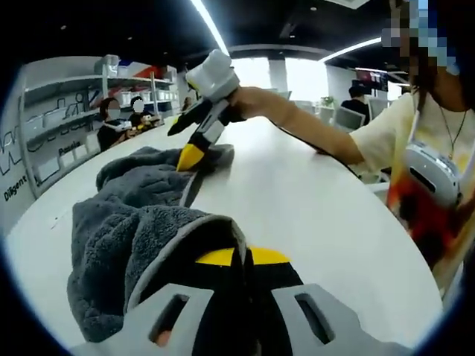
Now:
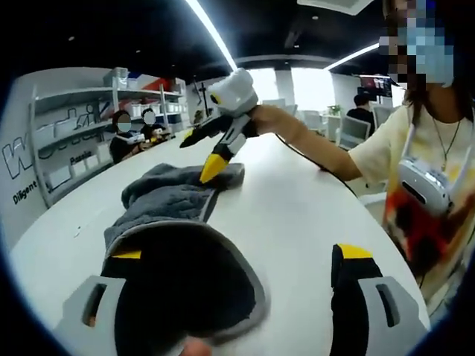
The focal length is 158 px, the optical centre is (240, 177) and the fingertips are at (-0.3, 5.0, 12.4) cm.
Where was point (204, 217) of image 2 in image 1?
[186, 201]
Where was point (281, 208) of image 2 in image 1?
[276, 193]
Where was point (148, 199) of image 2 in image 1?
[121, 180]
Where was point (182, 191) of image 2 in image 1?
[159, 171]
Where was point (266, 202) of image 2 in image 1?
[259, 185]
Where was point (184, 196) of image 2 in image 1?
[161, 177]
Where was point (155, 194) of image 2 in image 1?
[130, 174]
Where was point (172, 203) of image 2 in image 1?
[146, 185]
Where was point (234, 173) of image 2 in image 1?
[223, 152]
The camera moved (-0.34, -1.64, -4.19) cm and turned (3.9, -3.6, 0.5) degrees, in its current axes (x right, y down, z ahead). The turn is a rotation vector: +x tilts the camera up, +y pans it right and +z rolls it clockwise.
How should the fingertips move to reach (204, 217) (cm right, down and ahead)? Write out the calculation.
Match in image 1: (186, 201)
Lens distortion: small
With the camera's turn undone = (186, 201) rotated by (-3.9, 3.6, -0.5) degrees = (197, 212)
Shift in x = 197 − 204 = -7 px, too small to triangulate
Estimated depth ≈ 24.5 cm
Right of the camera ≈ -5.8 cm
Down from the camera ≈ 6.3 cm
Offset = (right, down, depth) − fingertips = (-5.8, 6.3, 24.5) − (-0.3, 5.0, 12.4) = (-5.5, 1.3, 12.1) cm
Between the fingers? no
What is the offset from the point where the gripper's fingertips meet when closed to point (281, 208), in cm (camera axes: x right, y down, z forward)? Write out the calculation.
Match in image 1: (276, 193)
Lens distortion: small
With the camera's turn undone = (276, 193) rotated by (-3.9, 3.6, -0.5) degrees = (287, 204)
Shift in x = 287 − 281 = 6 px, too small to triangulate
Estimated depth ≈ 24.6 cm
Right of the camera ≈ 6.6 cm
Down from the camera ≈ 5.0 cm
Offset = (right, down, depth) − fingertips = (6.6, 5.0, 24.6) − (-0.3, 5.0, 12.4) = (6.9, 0.0, 12.2) cm
Between the fingers? no
